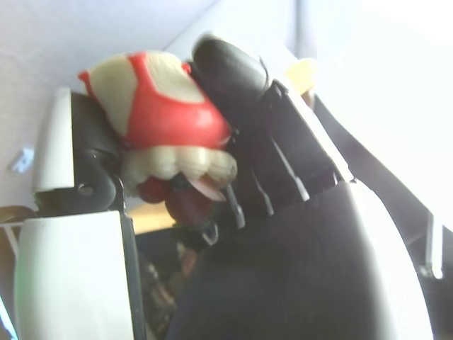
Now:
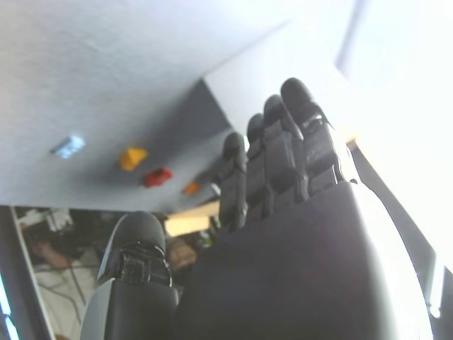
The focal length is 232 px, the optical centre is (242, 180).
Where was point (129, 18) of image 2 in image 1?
[34, 19]
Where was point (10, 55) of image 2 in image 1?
out of view
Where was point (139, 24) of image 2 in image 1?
[47, 24]
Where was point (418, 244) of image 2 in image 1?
[413, 206]
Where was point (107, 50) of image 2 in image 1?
[25, 56]
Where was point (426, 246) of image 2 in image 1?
[422, 210]
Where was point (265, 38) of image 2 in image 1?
[195, 17]
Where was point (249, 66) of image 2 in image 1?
[183, 48]
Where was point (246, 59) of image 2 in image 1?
[179, 42]
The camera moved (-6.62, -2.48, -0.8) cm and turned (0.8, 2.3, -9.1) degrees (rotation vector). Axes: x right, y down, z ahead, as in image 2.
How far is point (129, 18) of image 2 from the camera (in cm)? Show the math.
Match in image 1: (34, 19)
Lens distortion: too large to triangulate
Depth ≈ 19.7 cm
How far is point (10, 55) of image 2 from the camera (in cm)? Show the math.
Match in image 1: out of view, so can't triangulate
Depth ≈ 17.6 cm
